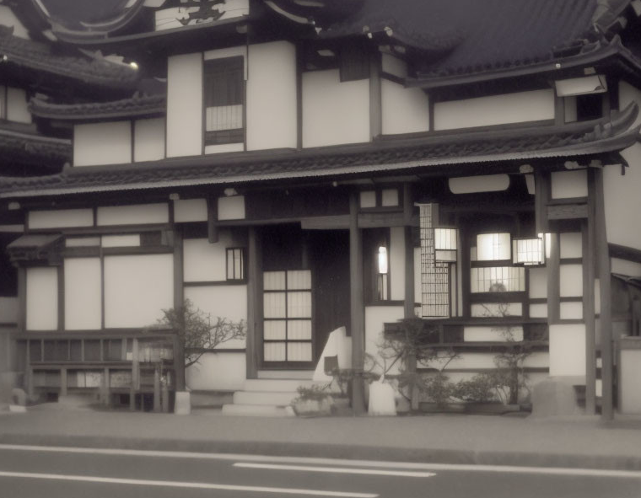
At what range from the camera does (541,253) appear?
18.8 m

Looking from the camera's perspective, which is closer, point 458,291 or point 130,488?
point 130,488

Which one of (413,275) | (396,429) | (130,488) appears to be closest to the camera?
(130,488)

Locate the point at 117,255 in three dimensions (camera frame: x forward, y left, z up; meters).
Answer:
(22.94, 3.92, -0.13)

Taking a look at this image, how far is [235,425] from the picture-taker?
1807cm

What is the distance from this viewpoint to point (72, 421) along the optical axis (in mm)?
19430

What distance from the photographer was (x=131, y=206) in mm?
22743

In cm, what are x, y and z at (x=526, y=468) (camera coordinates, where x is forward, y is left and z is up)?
(1358, -235, -251)

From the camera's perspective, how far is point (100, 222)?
23065 mm

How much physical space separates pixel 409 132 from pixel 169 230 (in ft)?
16.4

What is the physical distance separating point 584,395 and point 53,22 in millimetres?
13011

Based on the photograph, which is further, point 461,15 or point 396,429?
point 461,15

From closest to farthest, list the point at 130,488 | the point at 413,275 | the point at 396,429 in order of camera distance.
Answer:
the point at 130,488 → the point at 396,429 → the point at 413,275

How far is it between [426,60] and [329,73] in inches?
68.9

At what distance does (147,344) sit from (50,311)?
287 cm

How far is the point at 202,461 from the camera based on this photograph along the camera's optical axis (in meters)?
14.7

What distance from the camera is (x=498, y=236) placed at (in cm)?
2039

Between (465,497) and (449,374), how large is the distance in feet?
28.8

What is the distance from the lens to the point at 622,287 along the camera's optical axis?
1982 centimetres

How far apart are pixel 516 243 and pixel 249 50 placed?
6336 mm

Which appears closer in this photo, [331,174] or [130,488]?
[130,488]

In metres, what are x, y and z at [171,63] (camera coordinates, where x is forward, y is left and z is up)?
(22.64, 2.84, 3.54)

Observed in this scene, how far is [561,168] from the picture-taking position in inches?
729
